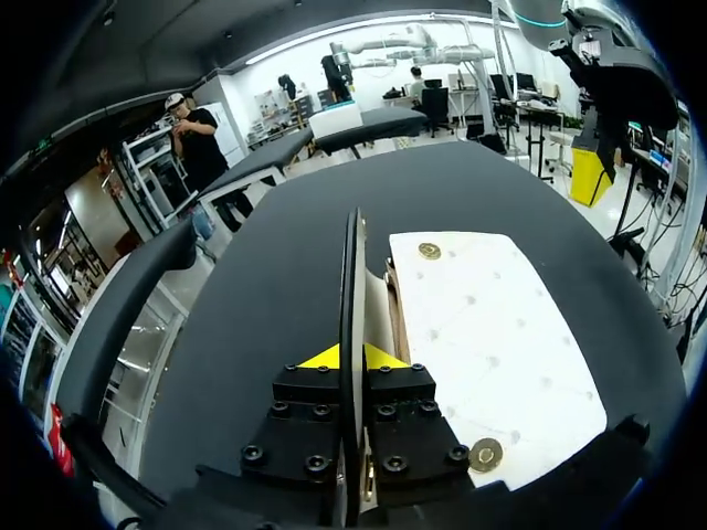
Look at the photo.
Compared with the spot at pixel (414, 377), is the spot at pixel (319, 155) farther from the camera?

Yes.

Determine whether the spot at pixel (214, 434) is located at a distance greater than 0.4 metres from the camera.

No.

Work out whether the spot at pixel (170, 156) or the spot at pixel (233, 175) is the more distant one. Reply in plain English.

I think the spot at pixel (170, 156).

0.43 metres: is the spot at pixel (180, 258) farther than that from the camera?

Yes.

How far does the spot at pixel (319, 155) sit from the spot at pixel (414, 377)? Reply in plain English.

Just about 5.11 metres.

